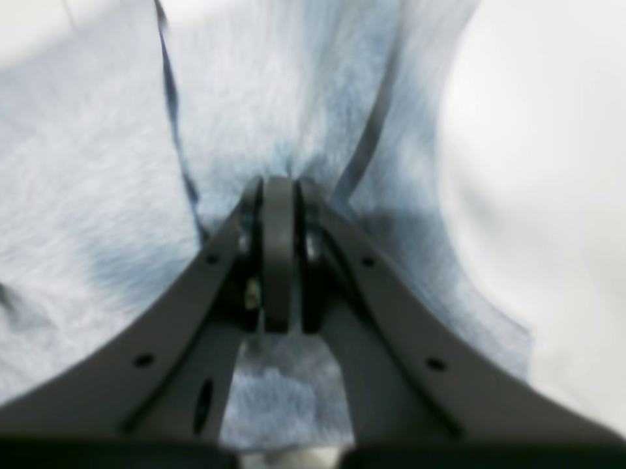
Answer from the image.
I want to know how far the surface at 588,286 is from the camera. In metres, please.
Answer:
0.178 m
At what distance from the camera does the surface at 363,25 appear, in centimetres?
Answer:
14.4 cm
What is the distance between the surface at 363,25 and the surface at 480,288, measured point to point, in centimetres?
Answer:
12.9 cm
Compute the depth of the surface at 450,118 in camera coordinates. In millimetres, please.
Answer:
160 mm
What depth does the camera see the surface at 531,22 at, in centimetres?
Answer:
15.0 cm
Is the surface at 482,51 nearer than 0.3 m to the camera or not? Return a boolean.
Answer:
true
